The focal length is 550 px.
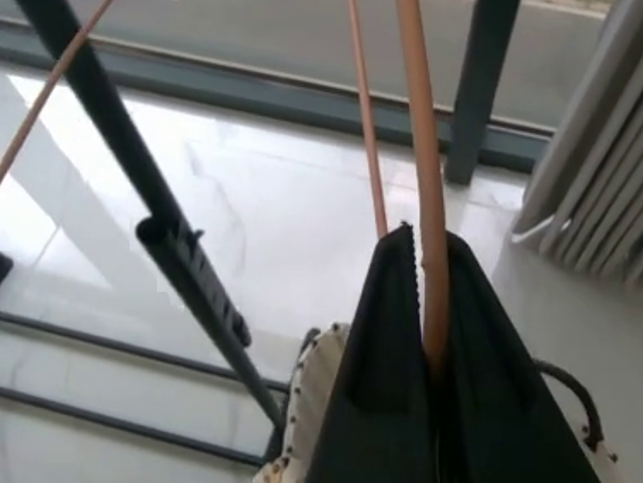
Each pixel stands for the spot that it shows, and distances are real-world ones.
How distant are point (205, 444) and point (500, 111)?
3.207 feet

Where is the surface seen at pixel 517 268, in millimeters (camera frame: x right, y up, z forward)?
(472, -65, 1277)

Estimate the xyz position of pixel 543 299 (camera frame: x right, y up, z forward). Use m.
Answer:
(0.518, -0.134, 1.231)

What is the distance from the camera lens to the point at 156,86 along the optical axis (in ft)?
4.935

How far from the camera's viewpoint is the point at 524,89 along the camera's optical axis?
1.190m

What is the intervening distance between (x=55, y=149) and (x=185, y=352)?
0.673 meters

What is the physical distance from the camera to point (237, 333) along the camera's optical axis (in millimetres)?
663

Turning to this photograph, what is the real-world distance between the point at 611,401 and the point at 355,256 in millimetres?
646

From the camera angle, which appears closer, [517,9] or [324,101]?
[517,9]

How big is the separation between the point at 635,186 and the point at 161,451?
1.055 meters

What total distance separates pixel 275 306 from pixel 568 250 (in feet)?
2.243

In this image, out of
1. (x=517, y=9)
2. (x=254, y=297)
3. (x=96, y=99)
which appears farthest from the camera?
(x=254, y=297)

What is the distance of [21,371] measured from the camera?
1197mm

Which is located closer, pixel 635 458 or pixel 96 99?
pixel 96 99

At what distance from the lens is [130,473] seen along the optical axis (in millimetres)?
1085

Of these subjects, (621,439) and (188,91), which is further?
(188,91)

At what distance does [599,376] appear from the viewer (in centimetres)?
113.5

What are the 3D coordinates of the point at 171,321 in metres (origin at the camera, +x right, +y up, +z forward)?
(-0.325, -0.177, 1.237)

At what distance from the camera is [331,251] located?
1.301 metres

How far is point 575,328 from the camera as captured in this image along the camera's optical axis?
1189mm

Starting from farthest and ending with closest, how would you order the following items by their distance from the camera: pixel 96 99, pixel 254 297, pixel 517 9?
1. pixel 254 297
2. pixel 517 9
3. pixel 96 99

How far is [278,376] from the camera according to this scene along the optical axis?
1164mm

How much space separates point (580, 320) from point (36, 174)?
4.495 ft
